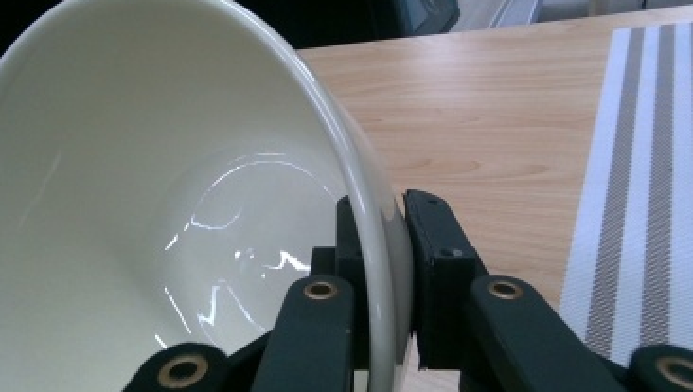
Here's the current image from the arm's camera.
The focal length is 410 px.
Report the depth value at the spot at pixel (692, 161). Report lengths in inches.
10.2
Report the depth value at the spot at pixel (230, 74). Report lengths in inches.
5.5
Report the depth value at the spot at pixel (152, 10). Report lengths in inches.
4.3
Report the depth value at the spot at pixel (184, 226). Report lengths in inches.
7.1
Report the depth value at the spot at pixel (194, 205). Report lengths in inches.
7.1
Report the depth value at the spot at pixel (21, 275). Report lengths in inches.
6.5
